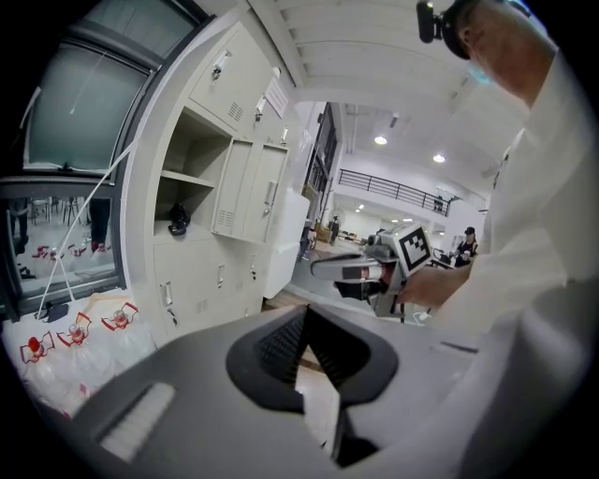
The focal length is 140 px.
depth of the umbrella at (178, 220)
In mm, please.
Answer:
454 mm.
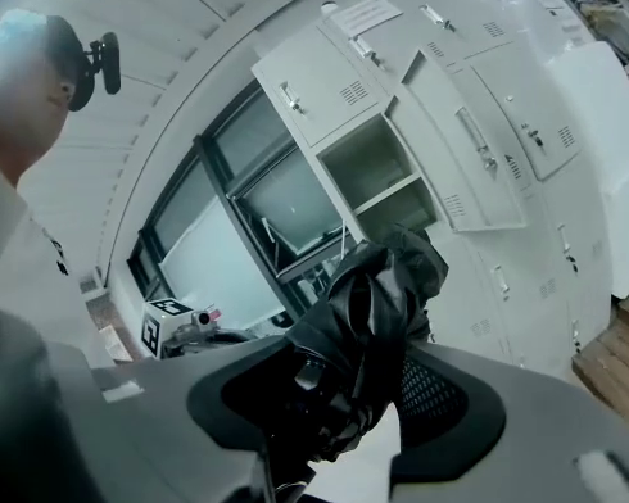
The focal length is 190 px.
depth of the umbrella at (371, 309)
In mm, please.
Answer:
95 mm.
